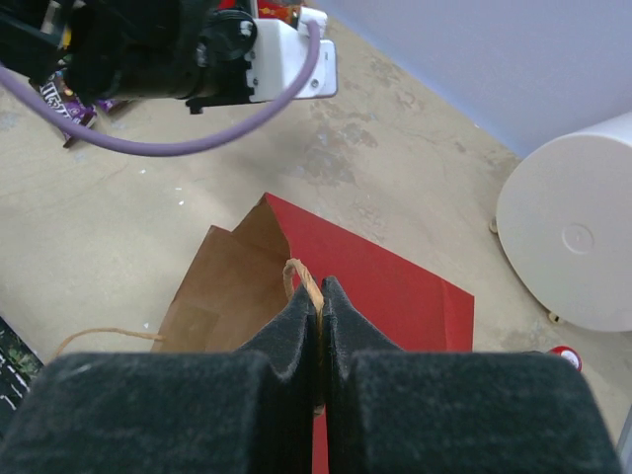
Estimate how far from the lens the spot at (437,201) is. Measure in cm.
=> Depth: 59.2 cm.
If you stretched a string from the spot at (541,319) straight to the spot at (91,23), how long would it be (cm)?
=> My estimate is 59.2 cm.
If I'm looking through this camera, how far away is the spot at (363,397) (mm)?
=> 34 mm.
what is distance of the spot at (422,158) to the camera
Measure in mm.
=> Close to 623 mm.
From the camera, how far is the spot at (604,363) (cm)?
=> It's about 52.7 cm away.
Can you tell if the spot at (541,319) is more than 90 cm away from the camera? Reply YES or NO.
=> NO.
